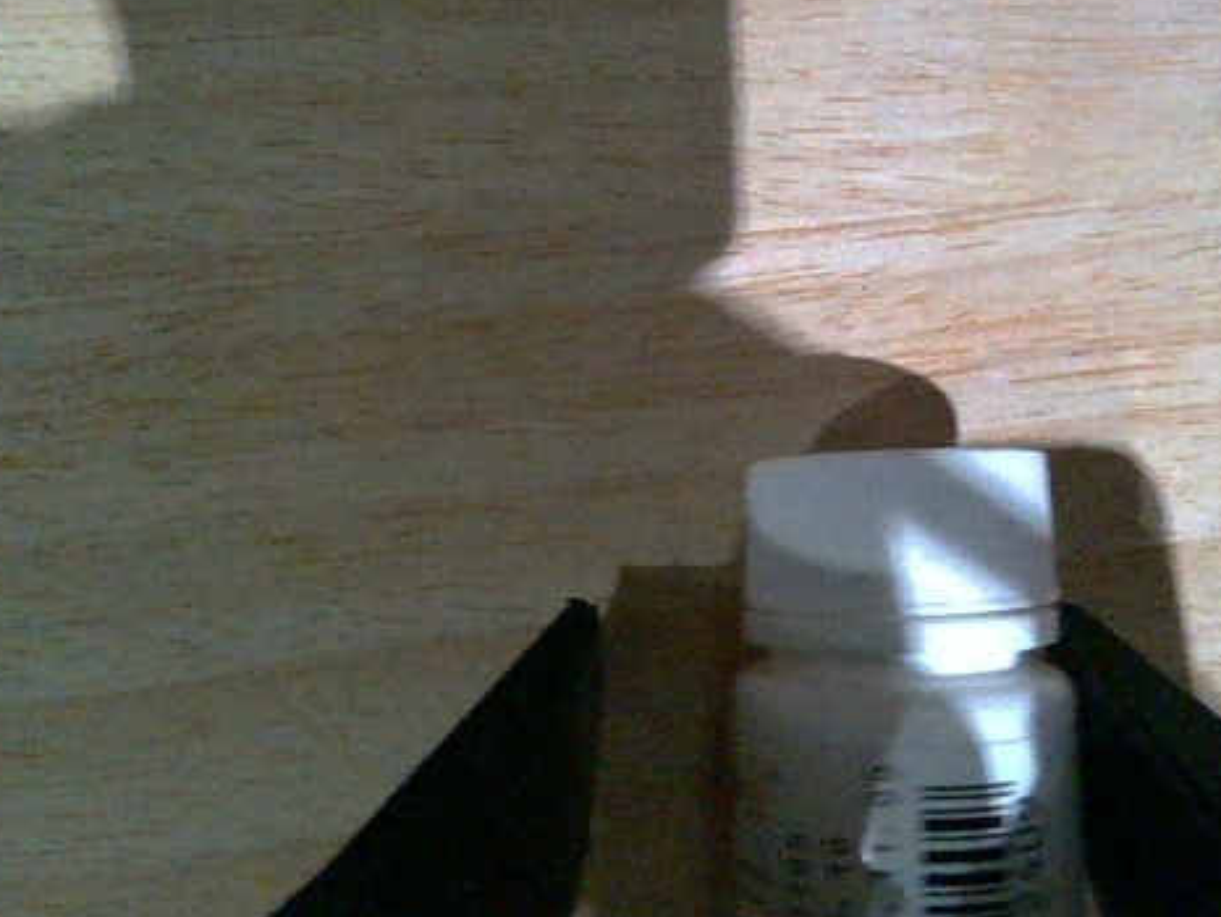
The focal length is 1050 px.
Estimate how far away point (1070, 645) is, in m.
0.094
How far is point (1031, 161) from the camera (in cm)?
11.5
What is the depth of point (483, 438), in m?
0.107
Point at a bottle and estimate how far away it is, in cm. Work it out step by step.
Position in the image: (907, 792)
Edge pixels: (737, 737), (1072, 737)
Span in the image = 1072 − 737 = 335 px
Real span ≈ 2.7 cm
Depth = focal length × real span / span in the image = 1050 × 2.7 / 335 = 8.5 cm
